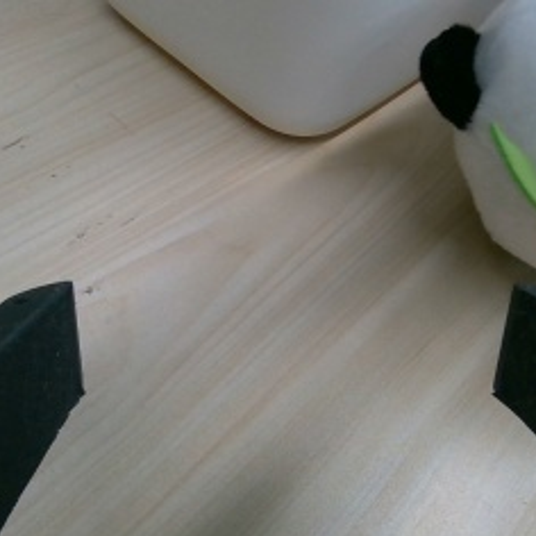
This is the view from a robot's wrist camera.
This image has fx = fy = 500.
Question: For someone facing the lens head-on, which arm, right or left, could reach the black ear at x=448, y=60 without crossing their body?
[A] right
[B] left
Answer: B

Question: If a spotlight crossed the photo starting at the left edge, would it light the black ear before or after lighting the centre?
[A] after
[B] before
Answer: A

